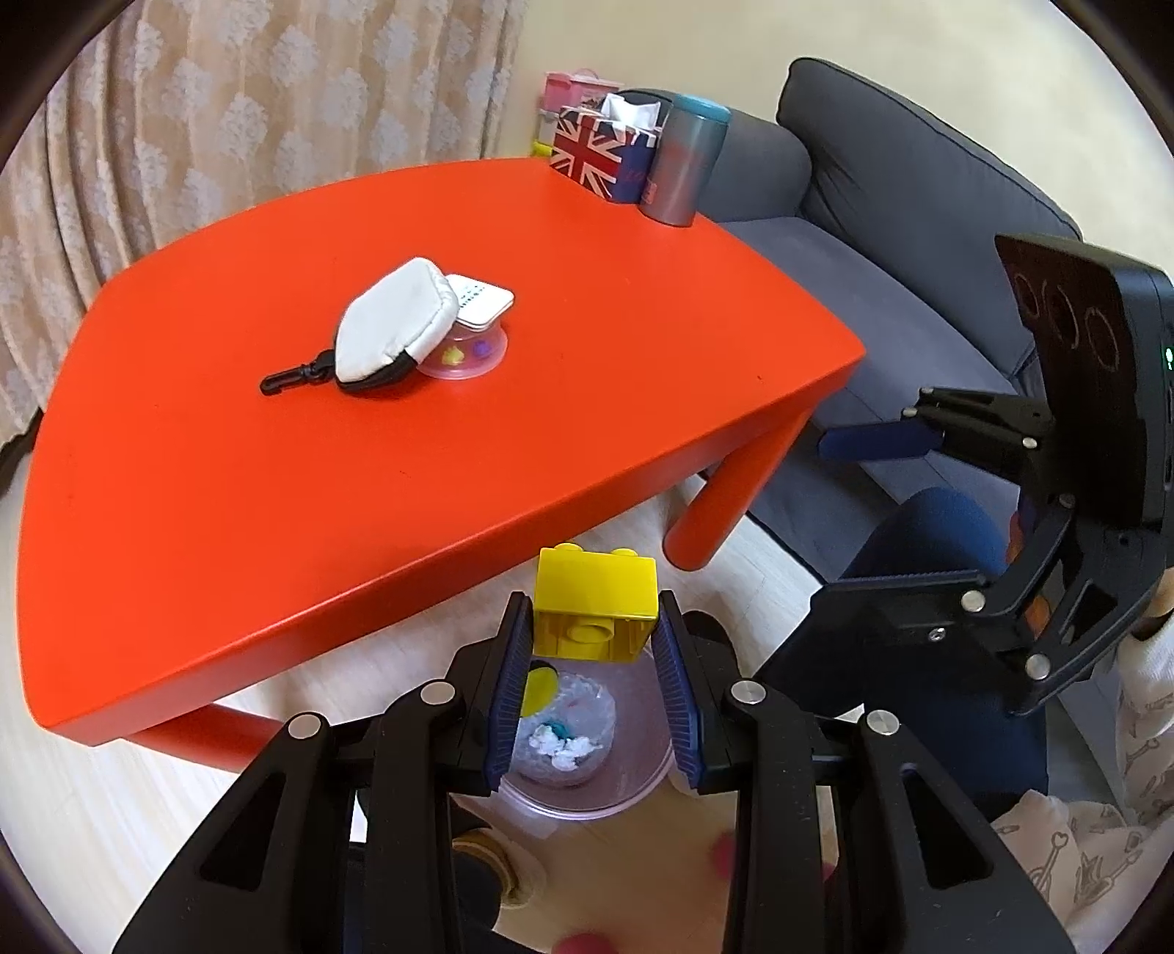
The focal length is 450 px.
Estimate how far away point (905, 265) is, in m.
0.714
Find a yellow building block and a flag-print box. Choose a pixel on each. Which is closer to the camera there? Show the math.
Yellow building block: at (596, 607), depth ≈ 11.0 cm
Flag-print box: at (601, 153), depth ≈ 41.9 cm
Compare the depths: 11.0 < 41.9
Answer: yellow building block
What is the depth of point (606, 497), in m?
0.234
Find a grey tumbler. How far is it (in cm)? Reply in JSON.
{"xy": [690, 140], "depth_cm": 35.4}
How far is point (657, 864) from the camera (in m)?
0.472
